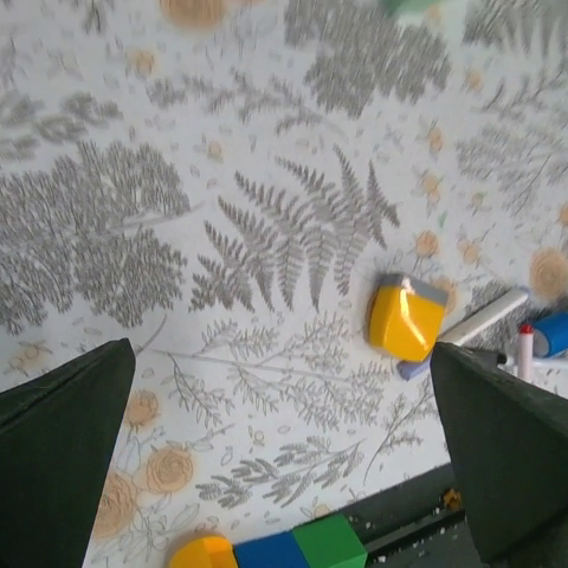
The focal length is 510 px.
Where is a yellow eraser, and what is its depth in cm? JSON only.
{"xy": [408, 302], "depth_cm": 32.8}
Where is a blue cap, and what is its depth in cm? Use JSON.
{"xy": [559, 334], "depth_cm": 36.8}
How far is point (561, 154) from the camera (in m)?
0.410
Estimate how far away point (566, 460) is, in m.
0.079
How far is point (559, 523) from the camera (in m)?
0.080
